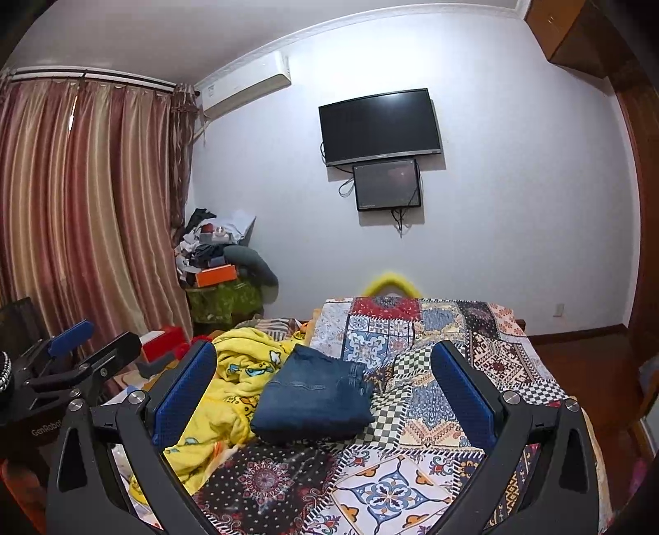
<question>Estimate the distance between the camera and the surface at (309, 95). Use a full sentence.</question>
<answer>The distance from the camera to the surface at (309, 95) is 1.46 m.</answer>
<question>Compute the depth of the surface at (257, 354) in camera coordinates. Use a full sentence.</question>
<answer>The distance between the lens and the surface at (257, 354) is 0.65 m.</answer>
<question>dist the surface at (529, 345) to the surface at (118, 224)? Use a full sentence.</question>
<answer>The surface at (529, 345) and the surface at (118, 224) sit about 2.27 m from each other.</answer>
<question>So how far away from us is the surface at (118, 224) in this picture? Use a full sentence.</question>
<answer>Looking through the camera, the surface at (118, 224) is about 1.31 m away.</answer>
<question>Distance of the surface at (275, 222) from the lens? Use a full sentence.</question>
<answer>Looking through the camera, the surface at (275, 222) is about 1.80 m away.</answer>
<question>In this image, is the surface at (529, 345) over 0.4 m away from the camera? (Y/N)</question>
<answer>Y.</answer>
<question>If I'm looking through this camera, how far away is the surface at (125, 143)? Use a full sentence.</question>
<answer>From the viewpoint of this photo, the surface at (125, 143) is 1.24 m away.</answer>
